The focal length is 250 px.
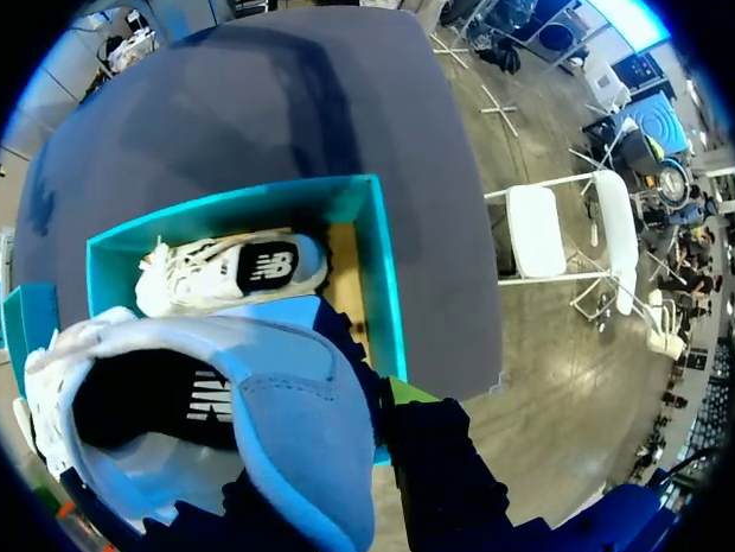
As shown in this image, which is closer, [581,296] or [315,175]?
[315,175]

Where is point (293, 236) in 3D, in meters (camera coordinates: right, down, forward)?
(-0.072, -0.038, 0.236)

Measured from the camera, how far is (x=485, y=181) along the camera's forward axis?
1.313 meters

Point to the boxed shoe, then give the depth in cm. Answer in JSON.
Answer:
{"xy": [227, 270], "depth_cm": 22.0}

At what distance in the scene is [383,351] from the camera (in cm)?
26.9

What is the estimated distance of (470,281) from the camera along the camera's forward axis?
392 millimetres

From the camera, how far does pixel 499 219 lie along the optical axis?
1.283 meters

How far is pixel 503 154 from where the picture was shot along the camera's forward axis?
4.426 feet

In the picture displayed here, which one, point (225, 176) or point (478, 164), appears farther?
point (478, 164)

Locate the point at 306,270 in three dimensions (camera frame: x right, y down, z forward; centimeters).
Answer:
(-5.6, -0.6, 22.8)

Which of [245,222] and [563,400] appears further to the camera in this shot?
[563,400]

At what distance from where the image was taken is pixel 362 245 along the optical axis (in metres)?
0.317

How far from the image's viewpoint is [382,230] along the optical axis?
0.221m

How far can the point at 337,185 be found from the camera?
0.221 meters

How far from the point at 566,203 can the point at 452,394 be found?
6.370ft

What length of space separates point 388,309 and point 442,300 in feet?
0.596

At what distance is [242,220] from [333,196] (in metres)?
0.117

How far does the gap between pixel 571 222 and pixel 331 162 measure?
2015mm
